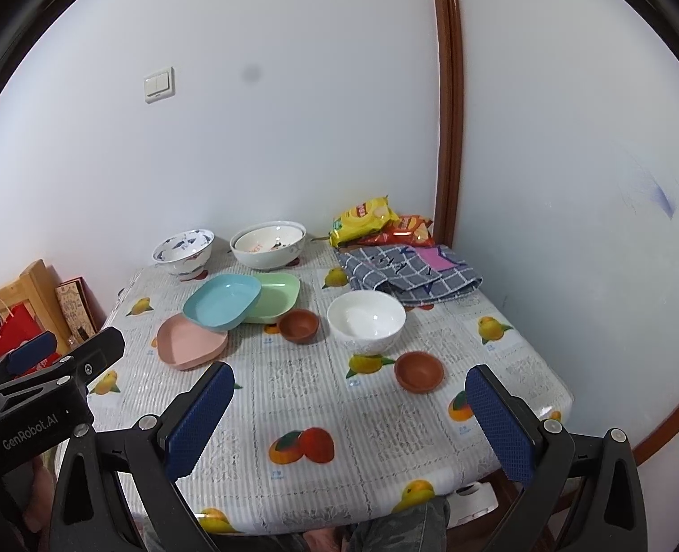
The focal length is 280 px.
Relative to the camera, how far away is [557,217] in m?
0.416

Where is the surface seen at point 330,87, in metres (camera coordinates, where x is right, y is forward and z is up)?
(-0.028, 0.597, 0.490)

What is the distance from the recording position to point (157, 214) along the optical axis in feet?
2.151

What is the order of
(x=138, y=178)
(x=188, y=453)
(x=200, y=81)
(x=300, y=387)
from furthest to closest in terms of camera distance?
1. (x=138, y=178)
2. (x=200, y=81)
3. (x=300, y=387)
4. (x=188, y=453)

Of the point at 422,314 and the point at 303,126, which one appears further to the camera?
the point at 303,126

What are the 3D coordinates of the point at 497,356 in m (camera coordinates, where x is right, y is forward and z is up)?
(0.265, 0.395, -0.133)

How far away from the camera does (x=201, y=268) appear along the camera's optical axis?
651 mm

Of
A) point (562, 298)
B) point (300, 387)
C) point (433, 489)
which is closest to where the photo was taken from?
point (433, 489)

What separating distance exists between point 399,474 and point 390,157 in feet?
2.453

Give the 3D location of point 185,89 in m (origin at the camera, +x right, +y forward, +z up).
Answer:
(-0.398, 0.505, 0.479)

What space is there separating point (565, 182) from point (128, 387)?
884 millimetres

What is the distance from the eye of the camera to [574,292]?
393 mm

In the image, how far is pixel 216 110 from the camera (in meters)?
0.562

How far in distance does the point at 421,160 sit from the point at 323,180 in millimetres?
302

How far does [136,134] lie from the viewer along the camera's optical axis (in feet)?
1.715

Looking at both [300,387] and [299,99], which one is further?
[299,99]

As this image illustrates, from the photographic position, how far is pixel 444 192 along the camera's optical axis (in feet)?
2.565

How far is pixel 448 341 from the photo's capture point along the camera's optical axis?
43.6 centimetres

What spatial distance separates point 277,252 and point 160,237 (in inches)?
16.04

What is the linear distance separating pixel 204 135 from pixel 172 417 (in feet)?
2.384

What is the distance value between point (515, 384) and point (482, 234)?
460 millimetres

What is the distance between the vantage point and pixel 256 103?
580mm

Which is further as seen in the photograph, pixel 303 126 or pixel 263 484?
pixel 303 126
